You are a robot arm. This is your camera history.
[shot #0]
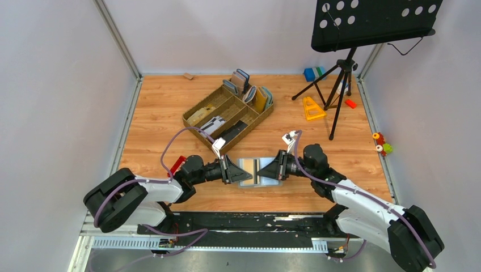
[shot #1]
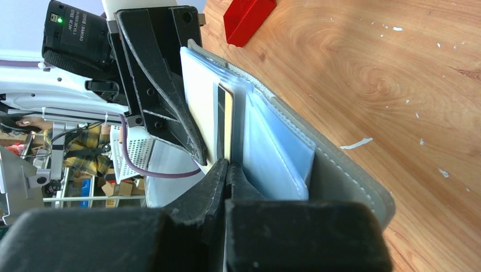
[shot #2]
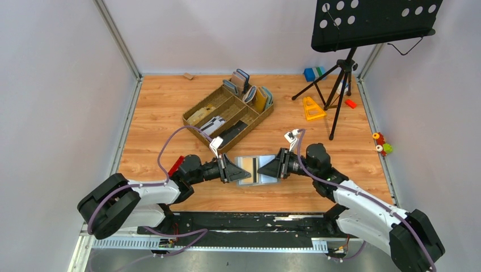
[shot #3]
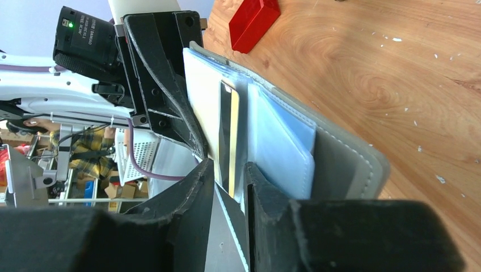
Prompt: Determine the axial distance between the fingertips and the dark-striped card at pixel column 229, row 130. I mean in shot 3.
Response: 1.1 cm

